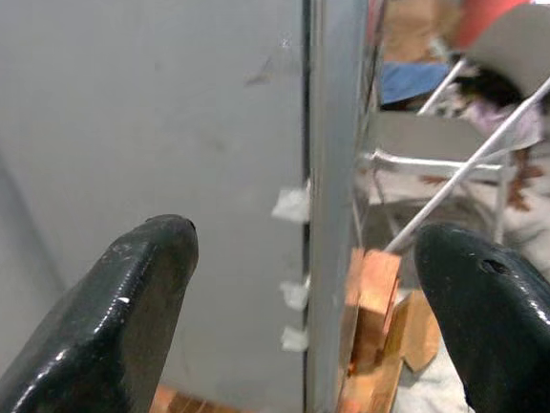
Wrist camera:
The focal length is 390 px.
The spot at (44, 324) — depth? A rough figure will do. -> 6 centimetres.
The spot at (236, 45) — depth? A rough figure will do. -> 30 centimetres.
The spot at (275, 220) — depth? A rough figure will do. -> 39 centimetres.
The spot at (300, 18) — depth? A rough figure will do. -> 27 centimetres.
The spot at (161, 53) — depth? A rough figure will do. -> 33 centimetres.
